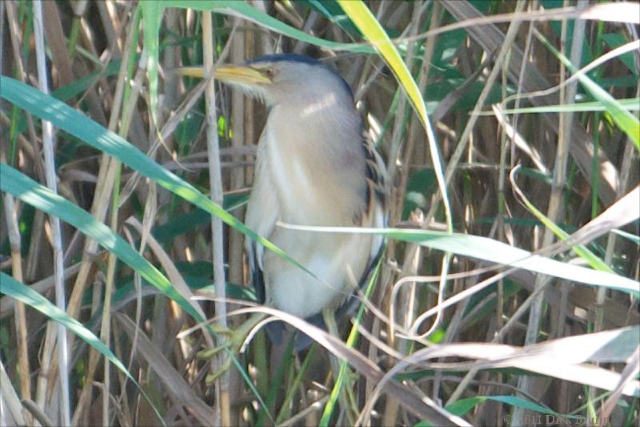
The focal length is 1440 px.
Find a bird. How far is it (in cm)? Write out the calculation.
Location: (310, 188)
Edges: (295, 54), (324, 325)
Apparent size = √((324 − 295)² + (325 − 54)²) = 273 px
Actual size ≈ 16.0 cm
Distance from the camera = focal length × actual size / apparent size = 1440 × 16.0 / 273 = 84.4 cm
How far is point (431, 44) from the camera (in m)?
0.757
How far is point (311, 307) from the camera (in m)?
0.913
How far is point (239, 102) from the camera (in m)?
0.809
